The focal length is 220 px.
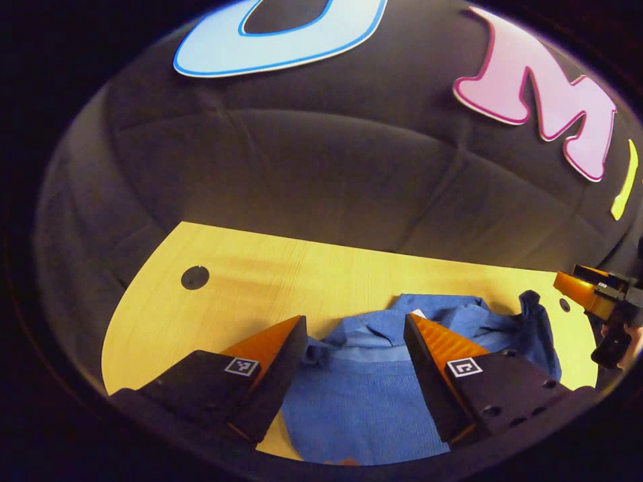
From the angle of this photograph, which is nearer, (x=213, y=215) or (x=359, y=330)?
(x=359, y=330)

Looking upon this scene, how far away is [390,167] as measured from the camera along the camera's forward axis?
0.241 metres

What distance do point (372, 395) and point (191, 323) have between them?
11.20 inches

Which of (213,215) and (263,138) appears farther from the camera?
(213,215)

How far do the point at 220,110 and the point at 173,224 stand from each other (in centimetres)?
35.2

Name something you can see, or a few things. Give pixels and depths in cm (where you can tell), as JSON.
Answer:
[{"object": "yellow wooden table", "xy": [247, 281], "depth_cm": 34.6}, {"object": "blue garment", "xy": [362, 402]}]

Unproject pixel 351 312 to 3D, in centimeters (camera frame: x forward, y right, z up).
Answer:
(31.0, 4.4, -12.6)

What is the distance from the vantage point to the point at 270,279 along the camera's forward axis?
0.353 meters

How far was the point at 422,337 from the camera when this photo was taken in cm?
10.1

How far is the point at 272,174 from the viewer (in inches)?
11.11

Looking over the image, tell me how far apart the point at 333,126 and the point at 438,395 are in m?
0.276

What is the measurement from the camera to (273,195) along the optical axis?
314 millimetres

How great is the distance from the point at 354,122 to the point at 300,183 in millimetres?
122

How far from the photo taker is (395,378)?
8.09 inches

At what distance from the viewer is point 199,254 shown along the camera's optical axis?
384 mm

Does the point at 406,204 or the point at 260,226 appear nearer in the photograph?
the point at 406,204

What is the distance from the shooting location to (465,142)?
185mm

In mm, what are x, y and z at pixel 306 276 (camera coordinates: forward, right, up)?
(362, -27, -69)
